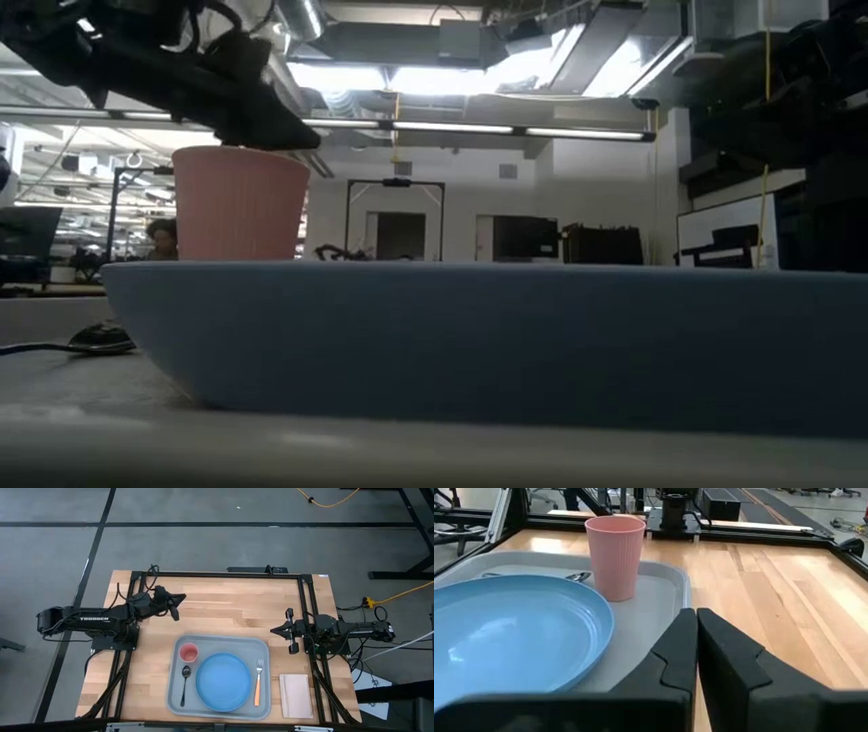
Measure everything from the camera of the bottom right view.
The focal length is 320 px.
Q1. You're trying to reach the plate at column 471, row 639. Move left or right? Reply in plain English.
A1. I'm going with left.

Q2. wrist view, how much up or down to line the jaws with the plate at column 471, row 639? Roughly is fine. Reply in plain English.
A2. Approximately 14 cm down.

